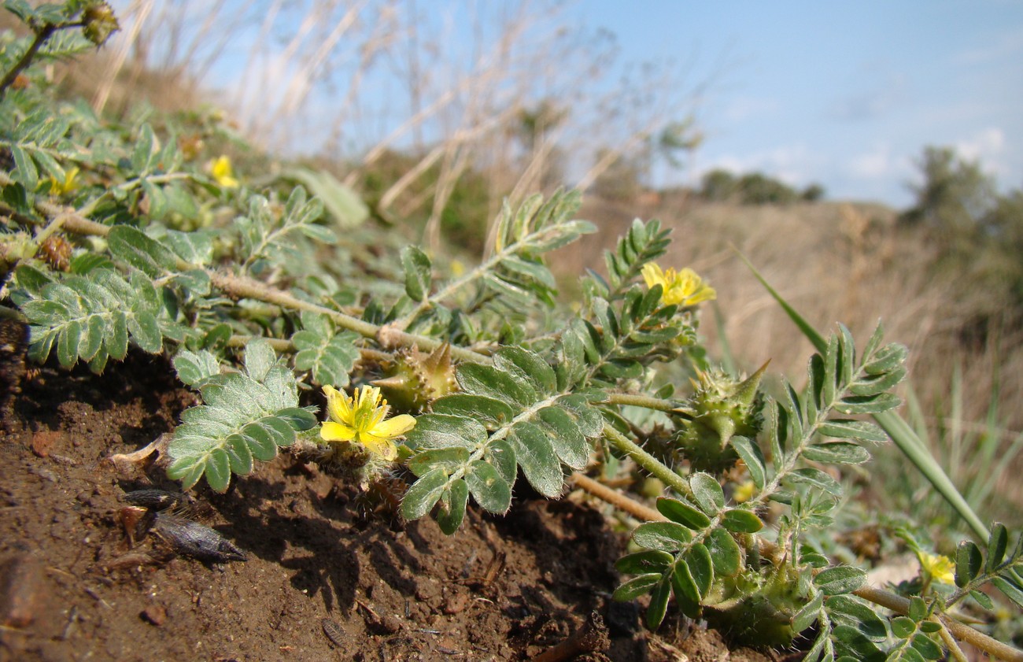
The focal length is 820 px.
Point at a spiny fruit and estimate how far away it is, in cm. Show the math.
Location: (718, 419)
Opposite edges: (692, 467), (768, 361)
Apparent size = √((768 - 692)² + (467 - 361)²) = 130 px
Real size ≈ 1.6 cm
Distance = focal length · real size / apparent size = 820 · 1.6 / 130 = 10.1 cm
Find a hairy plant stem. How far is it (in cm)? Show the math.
Location: (275, 294)
Opposite edges: (36, 208), (487, 361)
Apparent size = √((487 - 36)² + (361 - 208)²) = 476 px
Real size ≈ 6.6 cm
Distance = focal length · real size / apparent size = 820 · 6.6 / 476 = 11.4 cm
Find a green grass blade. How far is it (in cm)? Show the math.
Location: (892, 425)
Opposite edges: (736, 251), (986, 539)
Apparent size = √((986 - 736)² + (539 - 251)²) = 381 px
Real size ≈ 5.9 cm
Distance = focal length · real size / apparent size = 820 · 5.9 / 381 = 12.7 cm
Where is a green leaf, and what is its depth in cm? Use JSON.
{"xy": [476, 408], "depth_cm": 9.2}
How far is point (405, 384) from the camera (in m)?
0.103
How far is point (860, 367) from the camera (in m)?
0.107
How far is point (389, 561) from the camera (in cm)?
10.0
